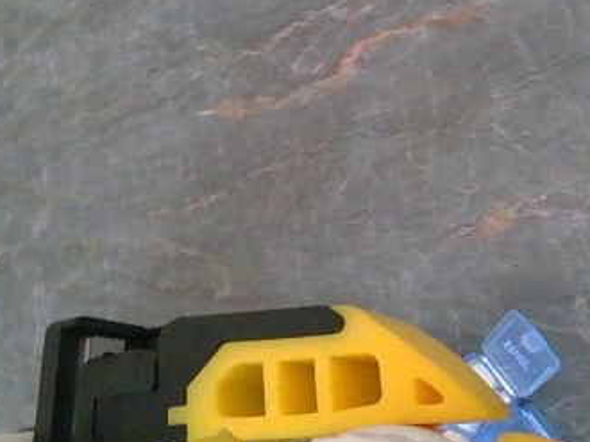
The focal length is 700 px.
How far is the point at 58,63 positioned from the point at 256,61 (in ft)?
0.53

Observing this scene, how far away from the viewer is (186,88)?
41.6cm

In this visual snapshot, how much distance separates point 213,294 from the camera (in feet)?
1.30

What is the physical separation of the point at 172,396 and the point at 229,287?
245 mm

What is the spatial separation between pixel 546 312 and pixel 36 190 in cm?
34.0

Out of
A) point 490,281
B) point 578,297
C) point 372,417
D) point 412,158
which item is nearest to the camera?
point 372,417

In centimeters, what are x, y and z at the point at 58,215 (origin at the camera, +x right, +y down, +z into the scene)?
(-15.0, -0.4, 47.0)

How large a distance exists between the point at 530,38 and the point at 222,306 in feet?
0.70

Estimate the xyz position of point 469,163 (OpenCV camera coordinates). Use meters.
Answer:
(0.082, -0.027, 0.319)

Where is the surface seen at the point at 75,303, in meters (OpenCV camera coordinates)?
(-0.135, 0.051, 0.456)

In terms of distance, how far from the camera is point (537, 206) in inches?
11.86

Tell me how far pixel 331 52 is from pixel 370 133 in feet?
0.16

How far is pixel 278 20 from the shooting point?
0.38 meters

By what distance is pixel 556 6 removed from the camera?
0.984 ft

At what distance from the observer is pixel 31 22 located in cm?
49.5

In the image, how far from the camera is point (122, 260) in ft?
1.43

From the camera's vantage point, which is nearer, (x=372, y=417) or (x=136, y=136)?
(x=372, y=417)

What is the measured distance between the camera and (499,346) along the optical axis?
0.28 m

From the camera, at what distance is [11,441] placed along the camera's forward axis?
0.16 metres

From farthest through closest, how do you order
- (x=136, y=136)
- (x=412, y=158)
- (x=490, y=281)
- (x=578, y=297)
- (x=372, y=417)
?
(x=136, y=136)
(x=412, y=158)
(x=490, y=281)
(x=578, y=297)
(x=372, y=417)

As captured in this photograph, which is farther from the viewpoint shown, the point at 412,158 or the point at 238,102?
the point at 238,102

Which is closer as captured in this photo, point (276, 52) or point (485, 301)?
point (485, 301)

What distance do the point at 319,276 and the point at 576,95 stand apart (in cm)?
15.4
